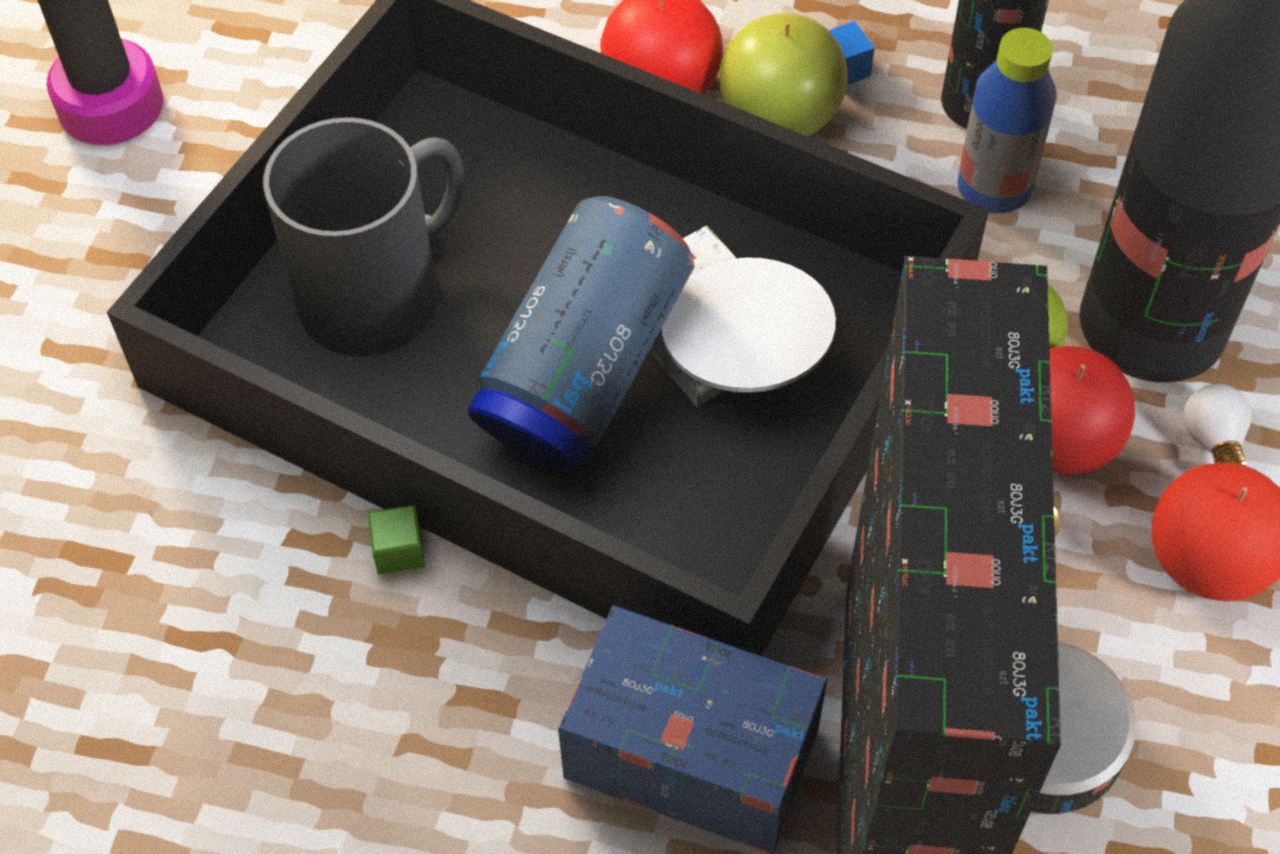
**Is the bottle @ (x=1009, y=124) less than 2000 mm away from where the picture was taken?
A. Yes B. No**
A

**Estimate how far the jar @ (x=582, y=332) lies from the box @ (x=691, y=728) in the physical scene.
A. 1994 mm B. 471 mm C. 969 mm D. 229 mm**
D

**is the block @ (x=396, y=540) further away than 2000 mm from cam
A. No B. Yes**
A

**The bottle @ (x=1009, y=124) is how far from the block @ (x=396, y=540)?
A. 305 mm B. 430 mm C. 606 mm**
B

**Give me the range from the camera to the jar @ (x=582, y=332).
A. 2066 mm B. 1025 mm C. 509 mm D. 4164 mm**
B

